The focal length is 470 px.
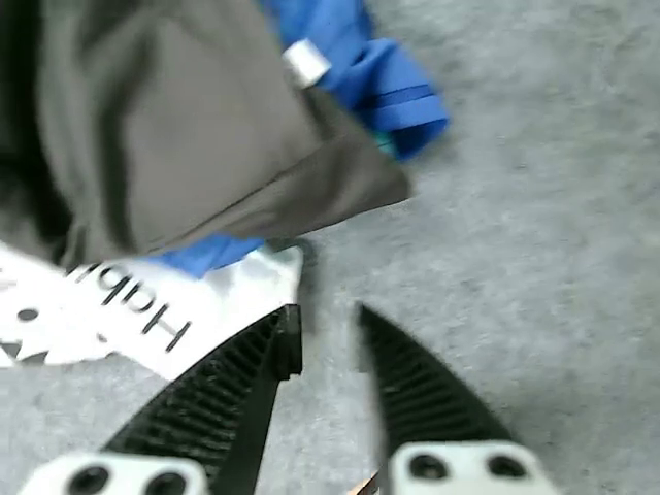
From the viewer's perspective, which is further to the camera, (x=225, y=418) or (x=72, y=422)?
(x=72, y=422)

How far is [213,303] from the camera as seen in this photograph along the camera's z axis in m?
0.224

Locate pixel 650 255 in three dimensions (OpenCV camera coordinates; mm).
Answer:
(169, 7, 238)

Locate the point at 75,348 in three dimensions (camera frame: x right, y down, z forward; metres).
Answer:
(-0.123, 0.054, 0.240)

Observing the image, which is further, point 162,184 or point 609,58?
point 609,58

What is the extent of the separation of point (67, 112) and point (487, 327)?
0.220 m

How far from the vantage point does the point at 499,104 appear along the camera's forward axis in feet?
0.758

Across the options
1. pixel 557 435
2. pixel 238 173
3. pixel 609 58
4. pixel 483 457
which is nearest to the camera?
pixel 483 457

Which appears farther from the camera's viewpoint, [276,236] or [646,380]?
[646,380]

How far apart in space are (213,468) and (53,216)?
0.142m

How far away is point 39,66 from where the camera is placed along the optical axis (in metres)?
0.162

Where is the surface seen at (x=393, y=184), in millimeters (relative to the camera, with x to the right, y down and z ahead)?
(30, -23, 185)

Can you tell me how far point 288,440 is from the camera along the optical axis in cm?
28.4

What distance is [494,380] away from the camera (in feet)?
0.855

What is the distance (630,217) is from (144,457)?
0.816ft

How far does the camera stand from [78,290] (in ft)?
0.697

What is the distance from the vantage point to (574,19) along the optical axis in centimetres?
22.0

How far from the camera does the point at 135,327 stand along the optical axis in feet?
0.699

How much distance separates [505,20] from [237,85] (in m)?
0.143

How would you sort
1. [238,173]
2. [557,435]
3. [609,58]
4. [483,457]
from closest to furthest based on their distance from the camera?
1. [483,457]
2. [238,173]
3. [609,58]
4. [557,435]

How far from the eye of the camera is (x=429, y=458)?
7.4 cm

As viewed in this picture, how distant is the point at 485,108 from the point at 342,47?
0.301ft

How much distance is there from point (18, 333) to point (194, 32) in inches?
6.83
